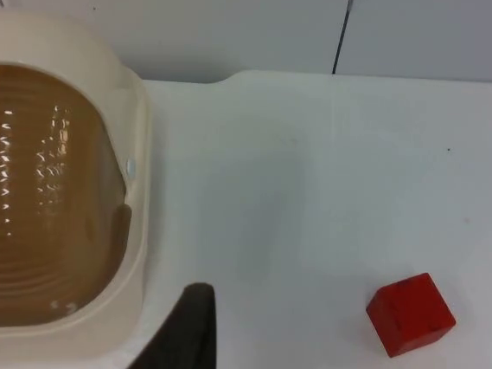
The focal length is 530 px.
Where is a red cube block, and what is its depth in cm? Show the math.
Location: (411, 313)
Endpoints: (375, 330), (442, 297)
Apparent span = sqrt((442 - 375)^2 + (330 - 297)^2) = 75 px
Real span ≈ 6.8 cm
Distance from the camera = focal length * real span / apparent span = 530 * 6.8 / 75 = 48.1 cm
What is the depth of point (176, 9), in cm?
61.5
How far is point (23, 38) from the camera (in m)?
0.335
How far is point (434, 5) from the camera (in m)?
0.590
